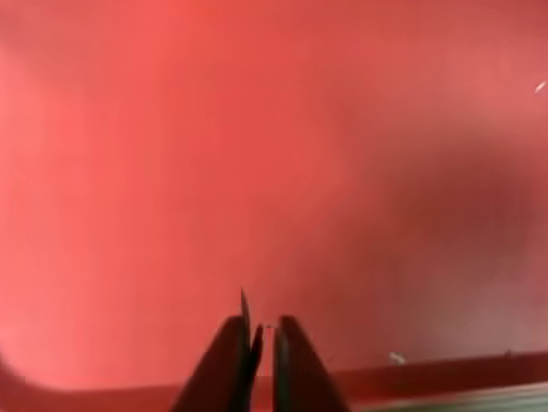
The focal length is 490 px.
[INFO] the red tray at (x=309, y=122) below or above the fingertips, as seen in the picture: above
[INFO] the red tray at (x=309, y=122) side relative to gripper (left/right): right
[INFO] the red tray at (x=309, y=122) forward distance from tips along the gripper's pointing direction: 16.3 cm
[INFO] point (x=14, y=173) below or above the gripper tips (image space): above
